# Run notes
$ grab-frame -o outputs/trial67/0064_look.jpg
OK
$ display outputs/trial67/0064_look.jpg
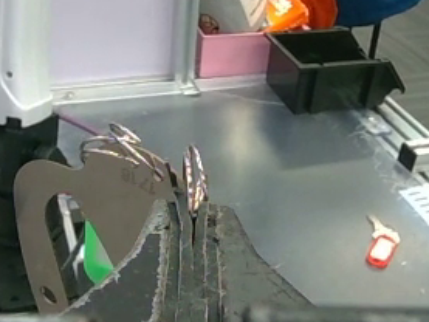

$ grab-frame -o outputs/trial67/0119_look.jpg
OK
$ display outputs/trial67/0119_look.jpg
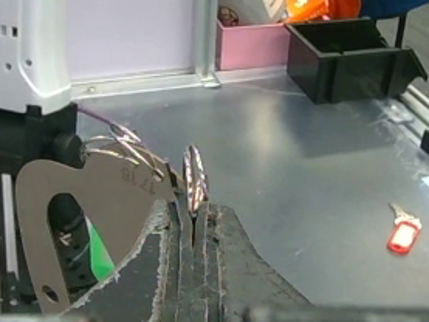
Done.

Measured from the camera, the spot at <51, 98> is 19.6 inches away.
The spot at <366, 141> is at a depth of 30.6 inches.
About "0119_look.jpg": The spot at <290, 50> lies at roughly 34.9 inches from the camera.
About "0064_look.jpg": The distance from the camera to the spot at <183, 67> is 35.2 inches.
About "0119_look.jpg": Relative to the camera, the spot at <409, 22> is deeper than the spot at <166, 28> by 99.5 inches.
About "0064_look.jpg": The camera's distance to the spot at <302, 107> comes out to 33.4 inches.
